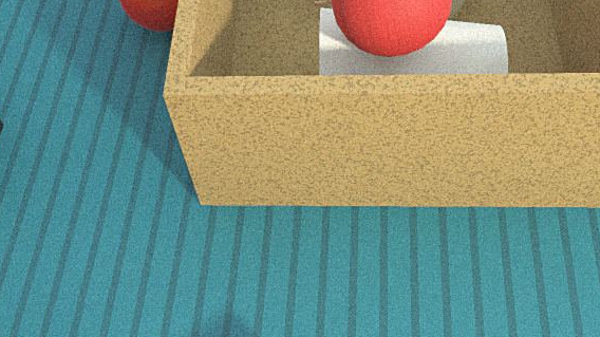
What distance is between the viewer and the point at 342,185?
443 millimetres

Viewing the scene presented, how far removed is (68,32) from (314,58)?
0.20 metres

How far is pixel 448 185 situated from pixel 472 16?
6.50 inches

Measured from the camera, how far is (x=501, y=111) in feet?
1.22

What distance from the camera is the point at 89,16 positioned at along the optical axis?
0.56 m

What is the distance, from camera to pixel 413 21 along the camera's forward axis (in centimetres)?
37.1

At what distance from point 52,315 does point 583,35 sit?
379 mm

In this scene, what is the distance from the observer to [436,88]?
36.2cm

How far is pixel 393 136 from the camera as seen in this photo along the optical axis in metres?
0.40

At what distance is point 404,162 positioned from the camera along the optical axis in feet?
1.37

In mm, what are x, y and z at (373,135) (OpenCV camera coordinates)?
(40, -18, 395)

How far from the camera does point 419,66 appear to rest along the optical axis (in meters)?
0.42

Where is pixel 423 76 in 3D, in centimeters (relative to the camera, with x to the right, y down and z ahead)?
(6.3, -4.7, 36.6)

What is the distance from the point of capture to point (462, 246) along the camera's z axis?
447mm

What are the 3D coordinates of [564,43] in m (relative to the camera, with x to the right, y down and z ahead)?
(0.186, -0.088, 0.508)
